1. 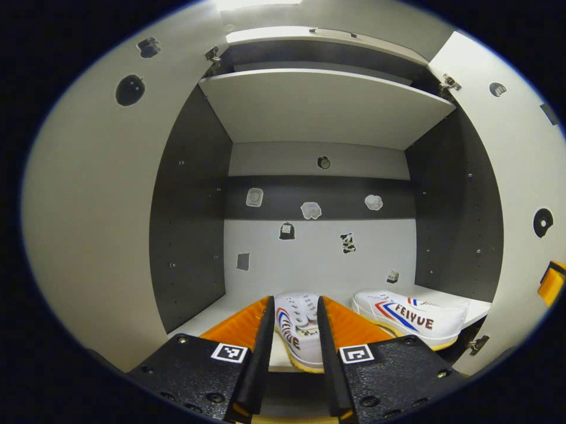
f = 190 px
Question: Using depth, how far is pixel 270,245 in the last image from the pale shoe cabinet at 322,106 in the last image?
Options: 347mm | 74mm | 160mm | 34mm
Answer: 347mm

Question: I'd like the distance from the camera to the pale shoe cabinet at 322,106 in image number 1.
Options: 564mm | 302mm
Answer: 302mm

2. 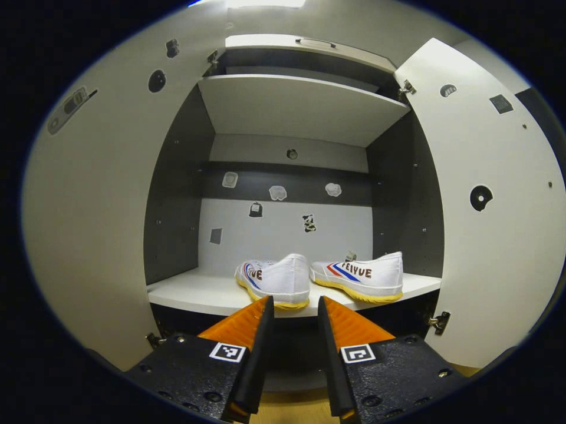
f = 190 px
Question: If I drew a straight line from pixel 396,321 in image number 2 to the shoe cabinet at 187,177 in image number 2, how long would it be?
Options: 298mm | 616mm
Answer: 616mm

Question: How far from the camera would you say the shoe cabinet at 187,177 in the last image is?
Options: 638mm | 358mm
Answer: 358mm

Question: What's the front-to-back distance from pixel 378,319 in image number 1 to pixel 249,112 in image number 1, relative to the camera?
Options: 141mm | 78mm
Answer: 141mm

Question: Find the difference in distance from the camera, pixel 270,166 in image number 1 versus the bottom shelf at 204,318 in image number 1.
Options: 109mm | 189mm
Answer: 189mm

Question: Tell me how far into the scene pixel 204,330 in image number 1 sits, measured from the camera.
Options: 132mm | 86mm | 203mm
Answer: 203mm

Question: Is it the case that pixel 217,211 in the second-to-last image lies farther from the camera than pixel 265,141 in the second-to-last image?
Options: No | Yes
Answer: No

